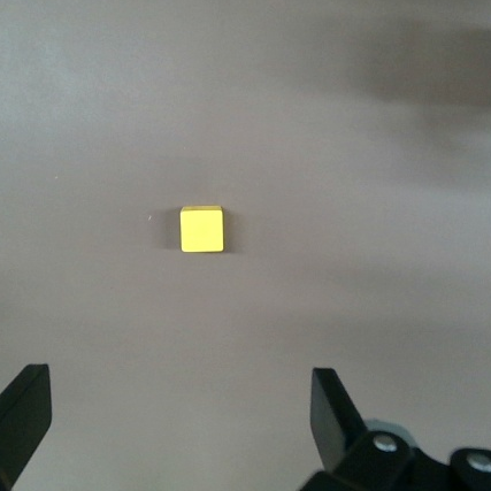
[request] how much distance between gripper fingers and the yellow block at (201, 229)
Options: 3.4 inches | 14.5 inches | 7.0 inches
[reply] 14.5 inches
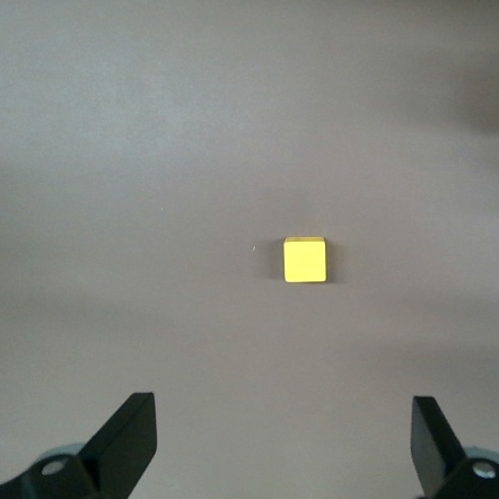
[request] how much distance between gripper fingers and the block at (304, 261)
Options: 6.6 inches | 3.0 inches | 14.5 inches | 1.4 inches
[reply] 14.5 inches
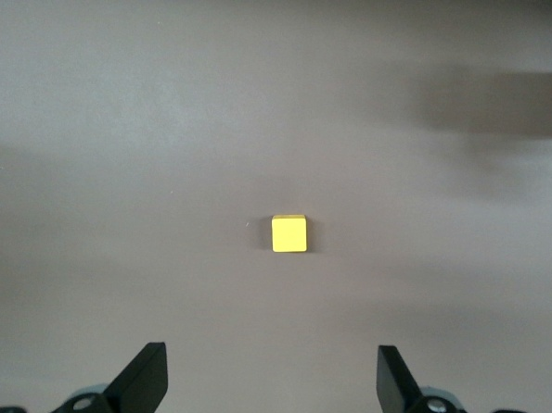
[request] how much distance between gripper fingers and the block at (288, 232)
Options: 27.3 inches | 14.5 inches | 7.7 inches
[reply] 14.5 inches
